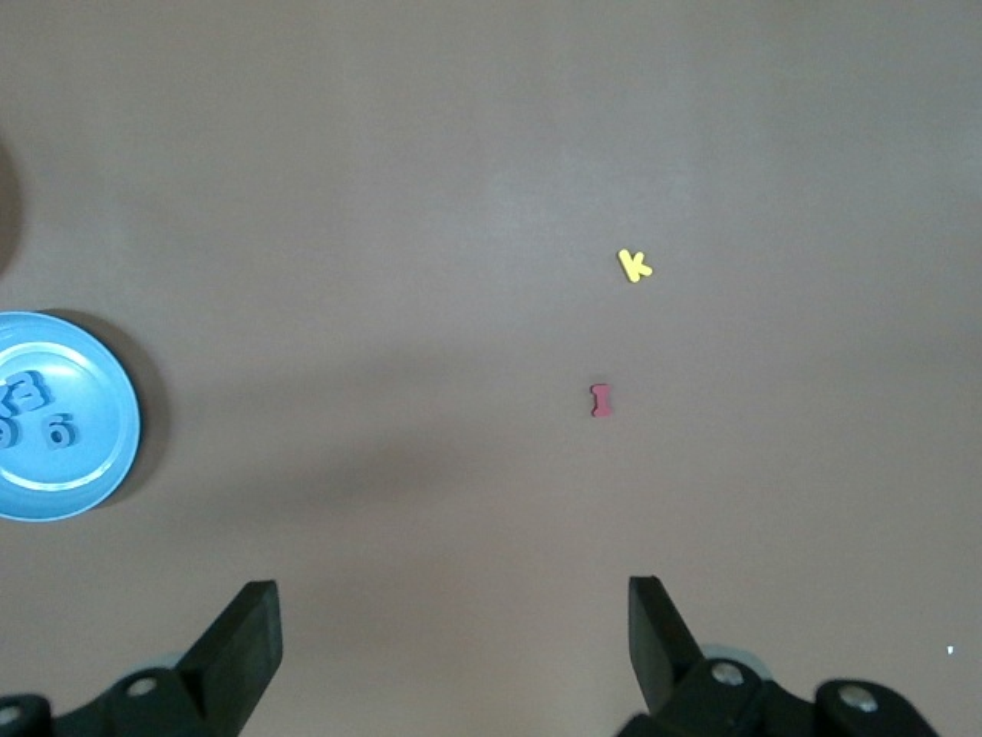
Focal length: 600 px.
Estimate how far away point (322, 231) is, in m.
0.555
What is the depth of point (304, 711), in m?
0.624
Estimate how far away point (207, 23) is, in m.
0.524
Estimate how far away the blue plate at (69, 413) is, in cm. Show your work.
Physical size ≈ 18.4 cm
Edge pixels: (69, 324), (69, 516)
Size in pixels = 516 - 324 = 192 px
Depth = focal length × physical size / size in pixels = 600 × 18.4 / 192 = 57.5 cm
